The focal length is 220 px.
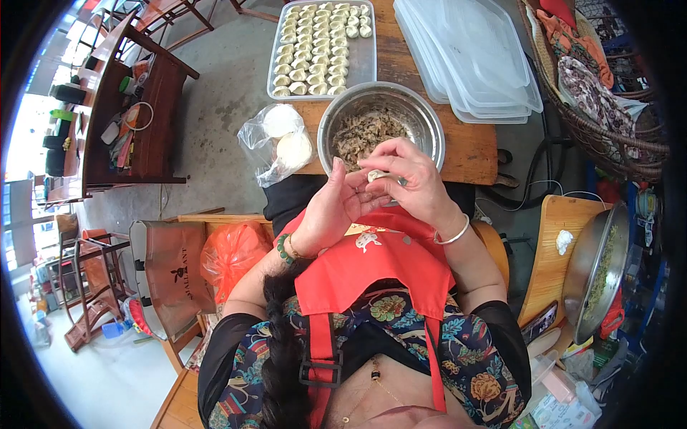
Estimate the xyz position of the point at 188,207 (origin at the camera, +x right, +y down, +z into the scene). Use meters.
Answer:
(-0.929, -0.023, 1.109)

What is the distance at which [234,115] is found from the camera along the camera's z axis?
40.48 inches

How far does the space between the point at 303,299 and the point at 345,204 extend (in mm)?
144

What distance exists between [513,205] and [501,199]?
0.422ft

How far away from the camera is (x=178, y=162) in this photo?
1040 millimetres

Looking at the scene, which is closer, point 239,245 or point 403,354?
point 403,354

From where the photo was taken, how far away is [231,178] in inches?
41.54

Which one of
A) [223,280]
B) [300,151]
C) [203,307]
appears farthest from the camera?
[203,307]

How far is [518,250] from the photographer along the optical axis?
109.5 cm

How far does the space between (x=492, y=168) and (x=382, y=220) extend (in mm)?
339

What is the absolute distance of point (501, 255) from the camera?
0.472 m

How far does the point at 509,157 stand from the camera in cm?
100.2

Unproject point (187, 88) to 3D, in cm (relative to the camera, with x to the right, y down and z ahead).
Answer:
(-96.6, -77.1, 97.0)

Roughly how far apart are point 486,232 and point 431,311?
425 millimetres

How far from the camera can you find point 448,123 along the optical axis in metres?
0.467

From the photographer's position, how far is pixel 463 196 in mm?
525

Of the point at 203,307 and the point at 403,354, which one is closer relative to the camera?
the point at 403,354

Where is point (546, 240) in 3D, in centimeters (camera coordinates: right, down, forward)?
(44.9, 6.4, 31.9)

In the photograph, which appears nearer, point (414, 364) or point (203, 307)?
point (414, 364)

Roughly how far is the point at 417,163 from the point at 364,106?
0.868 feet

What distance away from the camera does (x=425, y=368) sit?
0.166 metres

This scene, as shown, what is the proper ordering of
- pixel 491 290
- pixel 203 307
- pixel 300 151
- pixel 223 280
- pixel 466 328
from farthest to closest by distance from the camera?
1. pixel 203 307
2. pixel 223 280
3. pixel 300 151
4. pixel 491 290
5. pixel 466 328

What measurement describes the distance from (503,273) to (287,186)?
61.8 centimetres
